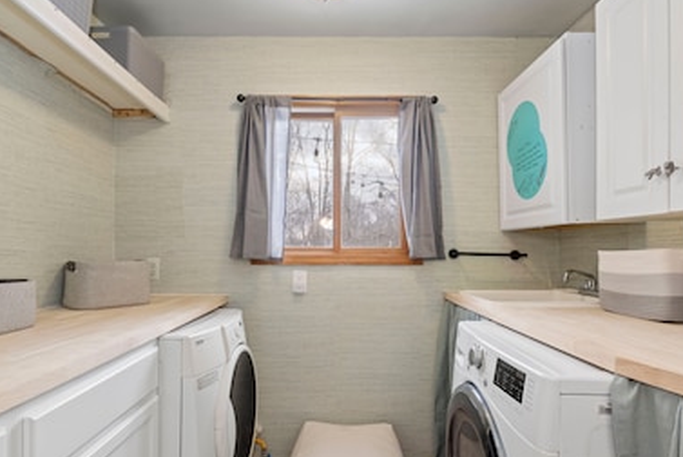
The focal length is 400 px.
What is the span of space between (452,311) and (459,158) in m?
0.85

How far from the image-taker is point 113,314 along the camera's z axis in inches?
63.2

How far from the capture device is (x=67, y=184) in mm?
1913

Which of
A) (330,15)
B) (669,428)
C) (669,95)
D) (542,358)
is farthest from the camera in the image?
(330,15)

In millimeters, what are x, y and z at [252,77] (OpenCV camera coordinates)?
(-480, -834, 2299)

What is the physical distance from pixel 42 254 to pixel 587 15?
9.15ft

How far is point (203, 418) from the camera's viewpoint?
1.42m

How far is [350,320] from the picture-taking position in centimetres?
221

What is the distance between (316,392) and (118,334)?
1275mm

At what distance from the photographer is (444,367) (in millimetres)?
2071

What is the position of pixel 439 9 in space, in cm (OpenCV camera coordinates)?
(50, -108, 203)

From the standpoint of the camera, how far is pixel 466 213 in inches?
88.6

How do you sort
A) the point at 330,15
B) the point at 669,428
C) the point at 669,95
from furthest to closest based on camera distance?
the point at 330,15 → the point at 669,95 → the point at 669,428

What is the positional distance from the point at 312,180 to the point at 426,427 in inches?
60.0

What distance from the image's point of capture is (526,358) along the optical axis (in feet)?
3.20

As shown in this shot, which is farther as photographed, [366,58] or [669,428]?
[366,58]

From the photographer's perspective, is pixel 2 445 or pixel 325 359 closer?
pixel 2 445

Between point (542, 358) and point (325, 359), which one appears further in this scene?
point (325, 359)

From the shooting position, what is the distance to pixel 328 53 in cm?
228

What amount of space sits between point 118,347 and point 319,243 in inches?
52.3

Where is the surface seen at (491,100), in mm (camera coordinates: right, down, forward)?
(865, -717, 2269)

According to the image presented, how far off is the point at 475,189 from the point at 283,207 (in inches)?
42.5

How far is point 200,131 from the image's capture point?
231 centimetres
